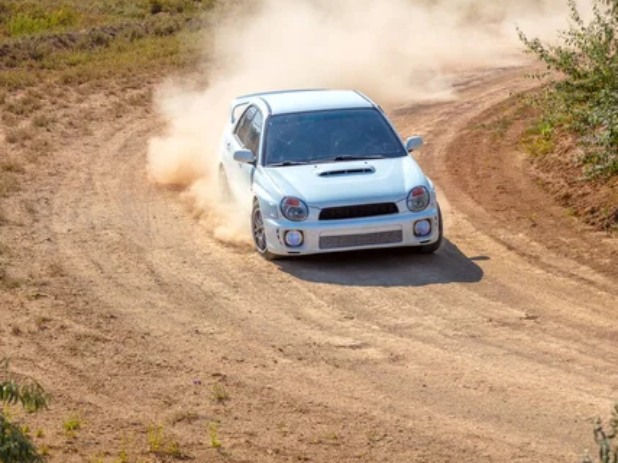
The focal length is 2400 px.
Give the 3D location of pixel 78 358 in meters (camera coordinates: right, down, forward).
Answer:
(-2.01, 1.11, 20.98)

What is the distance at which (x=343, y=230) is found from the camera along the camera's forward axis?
82.9 ft

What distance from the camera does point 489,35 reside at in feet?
232

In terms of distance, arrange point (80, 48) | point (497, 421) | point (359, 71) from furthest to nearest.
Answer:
point (80, 48) > point (359, 71) > point (497, 421)

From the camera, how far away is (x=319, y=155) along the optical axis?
27.5 meters

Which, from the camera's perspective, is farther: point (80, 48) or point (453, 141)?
point (80, 48)

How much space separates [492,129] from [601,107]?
35.5ft

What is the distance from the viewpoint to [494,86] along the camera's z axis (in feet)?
177

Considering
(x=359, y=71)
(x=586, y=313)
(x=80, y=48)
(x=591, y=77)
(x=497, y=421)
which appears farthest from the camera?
(x=80, y=48)

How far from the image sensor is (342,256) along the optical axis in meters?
26.9

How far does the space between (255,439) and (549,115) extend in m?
21.1

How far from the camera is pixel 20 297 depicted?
24.6m

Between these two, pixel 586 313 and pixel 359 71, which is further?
pixel 359 71

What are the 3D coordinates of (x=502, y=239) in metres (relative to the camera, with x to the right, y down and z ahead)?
(2.30, 0.09, 28.40)

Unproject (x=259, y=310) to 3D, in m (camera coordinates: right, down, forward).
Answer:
(-0.48, 0.77, 23.34)

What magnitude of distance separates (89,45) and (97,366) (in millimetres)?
45105

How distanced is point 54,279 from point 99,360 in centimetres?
504

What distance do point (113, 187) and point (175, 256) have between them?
7742mm

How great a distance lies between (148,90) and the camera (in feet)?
173

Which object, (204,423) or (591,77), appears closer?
(204,423)

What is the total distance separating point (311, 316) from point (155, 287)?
2719mm

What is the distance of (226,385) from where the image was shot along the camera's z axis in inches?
767

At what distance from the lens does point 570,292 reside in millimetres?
24090
